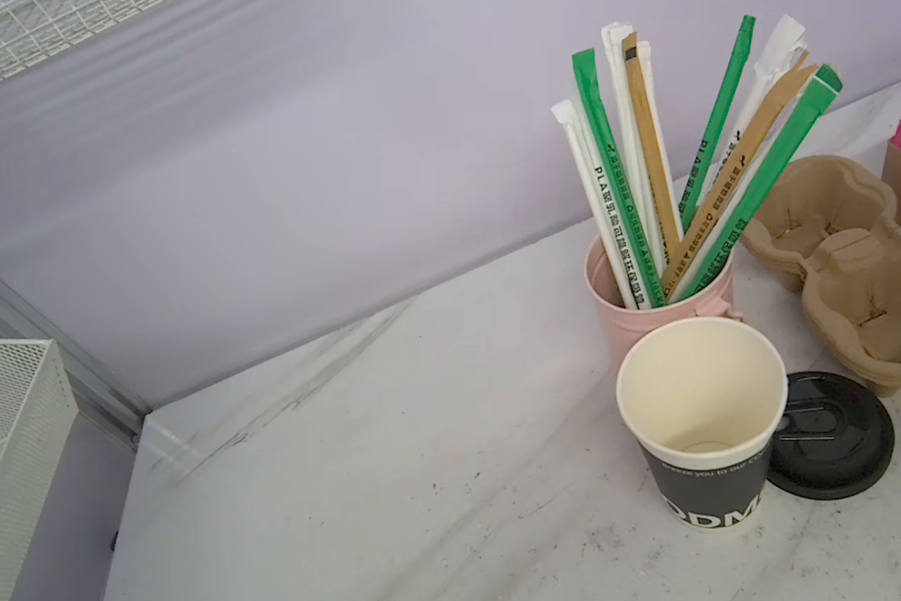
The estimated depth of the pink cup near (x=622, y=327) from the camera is 37 centimetres.
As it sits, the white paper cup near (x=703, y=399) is 11 centimetres tall.
